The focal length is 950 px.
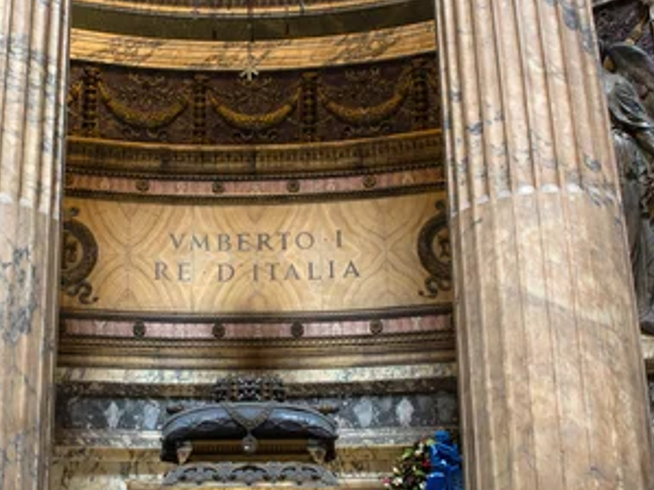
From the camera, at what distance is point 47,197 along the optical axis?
5137 mm

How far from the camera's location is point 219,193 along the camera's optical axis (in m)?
10.8

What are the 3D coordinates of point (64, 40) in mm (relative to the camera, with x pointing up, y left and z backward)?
(1228, 1571, -5587)

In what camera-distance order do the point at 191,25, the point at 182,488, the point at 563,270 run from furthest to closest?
the point at 191,25 → the point at 182,488 → the point at 563,270

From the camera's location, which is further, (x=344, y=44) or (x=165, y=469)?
(x=344, y=44)

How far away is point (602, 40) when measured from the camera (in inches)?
366

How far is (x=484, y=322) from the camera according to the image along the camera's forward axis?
492 centimetres

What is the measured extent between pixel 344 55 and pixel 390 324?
3194mm

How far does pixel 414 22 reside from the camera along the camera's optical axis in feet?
36.3

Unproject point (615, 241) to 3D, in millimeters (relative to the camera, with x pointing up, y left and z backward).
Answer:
(17, -1454, -5045)

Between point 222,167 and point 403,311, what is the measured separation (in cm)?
262

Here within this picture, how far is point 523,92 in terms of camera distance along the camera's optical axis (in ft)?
17.0

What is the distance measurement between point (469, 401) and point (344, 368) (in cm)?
532

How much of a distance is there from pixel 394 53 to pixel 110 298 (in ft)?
13.9

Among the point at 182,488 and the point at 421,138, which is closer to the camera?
the point at 182,488

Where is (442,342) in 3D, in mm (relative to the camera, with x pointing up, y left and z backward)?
(-1015, -1192, -10151)

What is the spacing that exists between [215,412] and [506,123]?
9.83 ft

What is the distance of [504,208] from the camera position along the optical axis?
501 cm

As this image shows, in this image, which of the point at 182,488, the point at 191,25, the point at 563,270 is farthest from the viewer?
the point at 191,25

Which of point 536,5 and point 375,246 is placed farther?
point 375,246

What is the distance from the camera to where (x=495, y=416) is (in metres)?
4.77

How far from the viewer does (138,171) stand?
1060 cm

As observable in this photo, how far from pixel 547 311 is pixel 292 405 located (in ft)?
8.76
